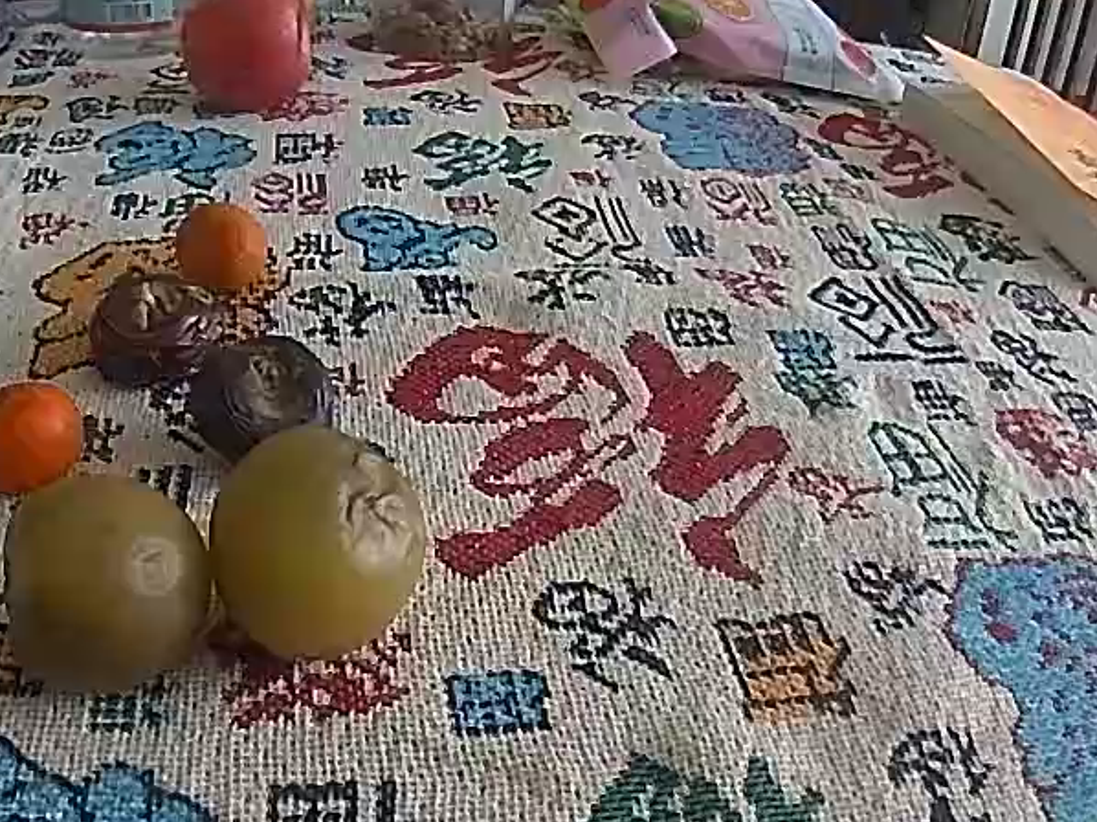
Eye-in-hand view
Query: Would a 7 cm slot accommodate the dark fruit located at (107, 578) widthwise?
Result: Yes.
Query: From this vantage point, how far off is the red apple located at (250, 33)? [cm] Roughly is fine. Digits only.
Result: 48
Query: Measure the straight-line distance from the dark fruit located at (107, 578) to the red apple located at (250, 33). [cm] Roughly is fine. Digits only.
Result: 35
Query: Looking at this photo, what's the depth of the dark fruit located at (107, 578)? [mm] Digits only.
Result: 229
